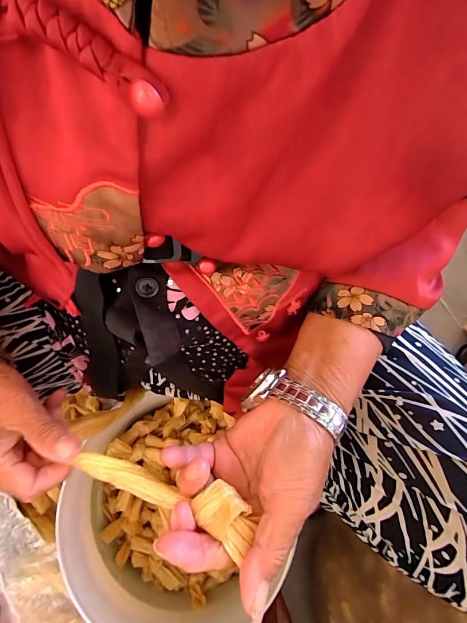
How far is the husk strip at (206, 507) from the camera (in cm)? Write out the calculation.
Opposite edges: (81, 453), (246, 554)
True size ≈ 13.2 cm
Apparent size = √((246 − 81)² + (554 − 453)²) = 193 px
Focal length ≈ 330 px
Distance from the camera = focal length × true size ÷ apparent size = 330 × 13.2 ÷ 193 = 22.6 cm
